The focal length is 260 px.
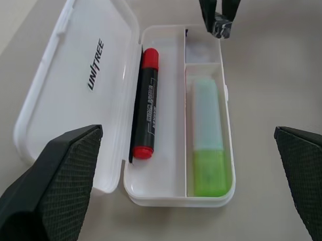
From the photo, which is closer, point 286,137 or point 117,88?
point 286,137

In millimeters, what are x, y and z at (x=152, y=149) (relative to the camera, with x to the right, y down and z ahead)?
(-7, 25, 223)

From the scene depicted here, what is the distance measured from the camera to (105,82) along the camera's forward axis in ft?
0.703

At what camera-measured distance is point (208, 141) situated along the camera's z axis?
0.750 ft

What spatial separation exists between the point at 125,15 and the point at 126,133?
126 millimetres

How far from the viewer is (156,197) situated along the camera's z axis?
8.16 inches

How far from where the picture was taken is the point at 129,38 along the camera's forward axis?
265 mm

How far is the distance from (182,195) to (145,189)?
0.031m

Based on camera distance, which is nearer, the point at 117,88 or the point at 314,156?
the point at 314,156

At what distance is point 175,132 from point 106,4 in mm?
135

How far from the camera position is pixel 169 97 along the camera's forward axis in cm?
26.3

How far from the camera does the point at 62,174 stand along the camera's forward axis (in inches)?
2.65

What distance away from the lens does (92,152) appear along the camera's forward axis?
3.63 inches

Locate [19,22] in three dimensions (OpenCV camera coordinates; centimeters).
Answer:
(-21.5, -15.0, 39.7)

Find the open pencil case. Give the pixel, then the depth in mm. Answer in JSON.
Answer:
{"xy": [95, 74], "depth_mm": 204}

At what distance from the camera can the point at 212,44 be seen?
288mm

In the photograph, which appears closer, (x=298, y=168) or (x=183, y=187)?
(x=298, y=168)

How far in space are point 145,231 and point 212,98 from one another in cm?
13.4
